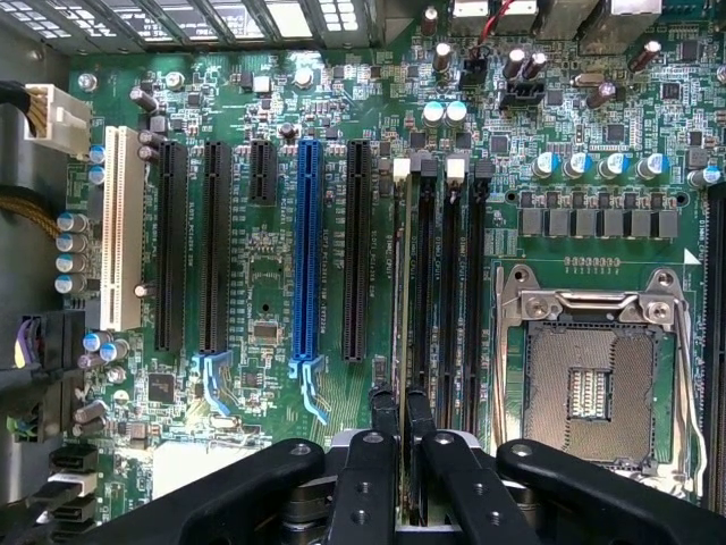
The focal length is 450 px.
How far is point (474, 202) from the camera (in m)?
0.18
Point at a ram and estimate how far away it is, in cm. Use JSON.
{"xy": [403, 284], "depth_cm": 18.2}
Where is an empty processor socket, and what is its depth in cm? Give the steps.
Position in the image: (591, 386)
Endpoints: (525, 387), (652, 397)
Span in the image = √((652 - 525)² + (397 - 387)²) = 127 px
True span ≈ 5.0 cm
Distance = focal length × true span / span in the image = 450 × 5.0 / 127 = 17.7 cm
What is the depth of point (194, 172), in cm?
19.7
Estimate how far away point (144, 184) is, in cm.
19.8
